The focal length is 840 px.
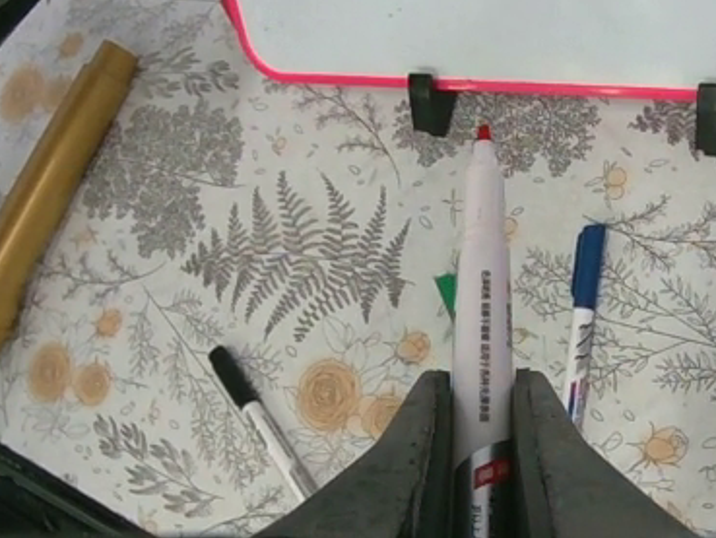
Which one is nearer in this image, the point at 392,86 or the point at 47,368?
the point at 392,86

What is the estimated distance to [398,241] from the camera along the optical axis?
0.466 meters

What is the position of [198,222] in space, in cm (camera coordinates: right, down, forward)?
(-9.7, -2.9, 54.5)

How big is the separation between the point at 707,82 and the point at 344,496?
0.336m

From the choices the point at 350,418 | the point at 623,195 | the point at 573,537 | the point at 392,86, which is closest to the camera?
the point at 573,537

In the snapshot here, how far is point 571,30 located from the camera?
389 mm

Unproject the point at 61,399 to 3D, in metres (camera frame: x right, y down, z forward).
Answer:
(-0.188, 0.084, 0.570)

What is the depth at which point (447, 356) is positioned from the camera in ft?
1.425

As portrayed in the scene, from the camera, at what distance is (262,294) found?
0.505m

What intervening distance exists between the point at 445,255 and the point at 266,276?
11.6cm

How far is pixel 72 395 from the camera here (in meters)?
0.565

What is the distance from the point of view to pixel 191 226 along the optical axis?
548mm

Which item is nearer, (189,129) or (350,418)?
(350,418)

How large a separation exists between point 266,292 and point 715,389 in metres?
0.260

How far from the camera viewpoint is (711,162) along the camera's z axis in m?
0.385

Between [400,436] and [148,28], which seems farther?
[148,28]

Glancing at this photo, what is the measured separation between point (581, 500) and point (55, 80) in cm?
63.5

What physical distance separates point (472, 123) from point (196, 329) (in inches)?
8.17

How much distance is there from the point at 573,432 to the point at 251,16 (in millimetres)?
427

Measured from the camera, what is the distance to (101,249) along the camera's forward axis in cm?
58.4

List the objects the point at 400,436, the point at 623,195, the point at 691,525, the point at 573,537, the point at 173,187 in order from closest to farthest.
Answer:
the point at 573,537, the point at 400,436, the point at 691,525, the point at 623,195, the point at 173,187

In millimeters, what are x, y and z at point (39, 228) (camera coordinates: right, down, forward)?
(-206, -26, 588)

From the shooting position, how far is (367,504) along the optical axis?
8.7cm
